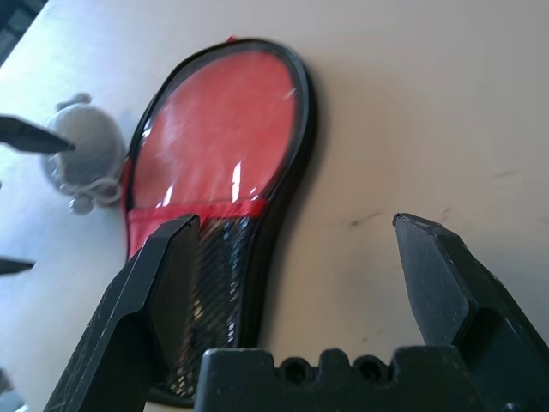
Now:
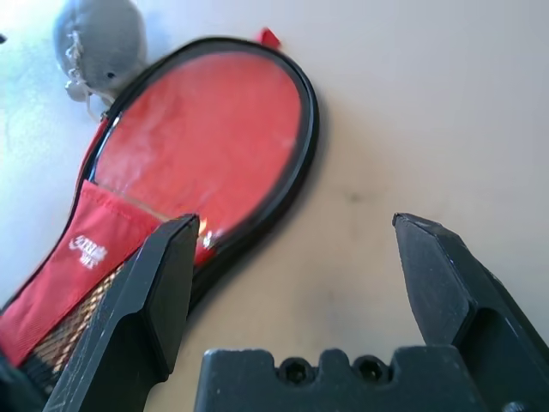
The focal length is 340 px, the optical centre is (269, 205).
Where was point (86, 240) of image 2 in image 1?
hidden
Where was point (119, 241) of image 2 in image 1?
hidden
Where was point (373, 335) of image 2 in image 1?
hidden
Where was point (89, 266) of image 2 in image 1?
hidden
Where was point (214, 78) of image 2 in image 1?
[189, 155]
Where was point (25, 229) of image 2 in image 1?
[48, 351]
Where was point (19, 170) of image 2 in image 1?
[34, 293]
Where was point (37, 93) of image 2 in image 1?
[39, 214]
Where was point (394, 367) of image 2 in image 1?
on the gripper
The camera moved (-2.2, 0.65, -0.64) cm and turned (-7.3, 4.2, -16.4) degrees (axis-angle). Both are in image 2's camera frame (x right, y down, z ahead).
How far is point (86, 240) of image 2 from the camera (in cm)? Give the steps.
Match in image 1: hidden, so can't triangulate
Depth ≈ 23.7 cm
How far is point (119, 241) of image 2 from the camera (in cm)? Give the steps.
Match in image 1: hidden, so can't triangulate
Depth ≈ 22.8 cm
